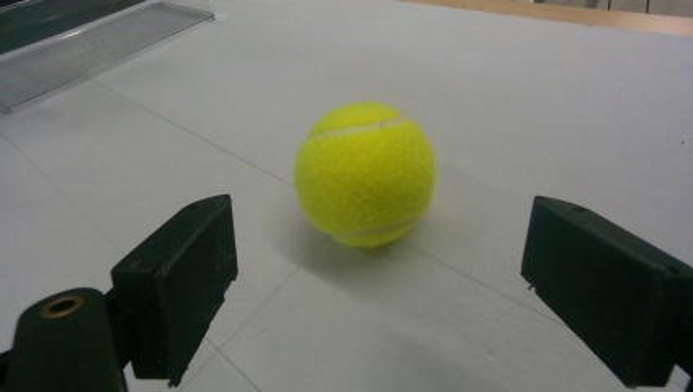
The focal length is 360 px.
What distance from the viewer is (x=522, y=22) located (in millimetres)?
347

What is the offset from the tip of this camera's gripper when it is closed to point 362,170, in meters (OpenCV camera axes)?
(-0.002, -0.016, 0.028)

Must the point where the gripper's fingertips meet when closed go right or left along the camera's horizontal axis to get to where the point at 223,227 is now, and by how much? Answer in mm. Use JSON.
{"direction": "left", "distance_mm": 39}

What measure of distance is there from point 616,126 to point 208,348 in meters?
0.27

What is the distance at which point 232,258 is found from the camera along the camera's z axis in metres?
0.09

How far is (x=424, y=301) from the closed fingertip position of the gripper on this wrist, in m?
0.07

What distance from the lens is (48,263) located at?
7.89 inches

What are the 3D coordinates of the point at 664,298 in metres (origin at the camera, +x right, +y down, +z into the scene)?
(0.054, 0.017, 0.060)

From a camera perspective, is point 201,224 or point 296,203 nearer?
point 201,224

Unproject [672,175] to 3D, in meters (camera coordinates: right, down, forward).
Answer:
(0.179, -0.011, 0.193)

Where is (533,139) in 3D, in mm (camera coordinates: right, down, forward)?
(120, -36, 226)

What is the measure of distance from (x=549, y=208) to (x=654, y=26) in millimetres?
406

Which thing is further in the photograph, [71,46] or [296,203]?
[71,46]

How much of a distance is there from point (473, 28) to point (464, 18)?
27 mm

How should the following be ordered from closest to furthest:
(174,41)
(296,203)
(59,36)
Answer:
(296,203), (174,41), (59,36)

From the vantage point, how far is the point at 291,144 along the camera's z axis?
0.25 metres

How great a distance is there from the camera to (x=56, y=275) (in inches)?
7.65

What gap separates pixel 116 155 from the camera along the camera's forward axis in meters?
0.27

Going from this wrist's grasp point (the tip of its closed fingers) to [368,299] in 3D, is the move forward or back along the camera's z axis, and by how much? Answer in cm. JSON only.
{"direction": "forward", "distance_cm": 5.1}

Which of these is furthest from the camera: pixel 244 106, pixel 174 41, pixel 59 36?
pixel 59 36

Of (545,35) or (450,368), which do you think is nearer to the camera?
(450,368)

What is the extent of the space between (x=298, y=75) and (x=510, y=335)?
0.27 m

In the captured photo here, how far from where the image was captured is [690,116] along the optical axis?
22.4 cm

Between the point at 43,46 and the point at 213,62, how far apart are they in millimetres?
254

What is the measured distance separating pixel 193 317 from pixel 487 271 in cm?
13.6

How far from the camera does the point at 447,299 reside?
0.16 m

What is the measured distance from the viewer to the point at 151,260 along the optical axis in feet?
0.21
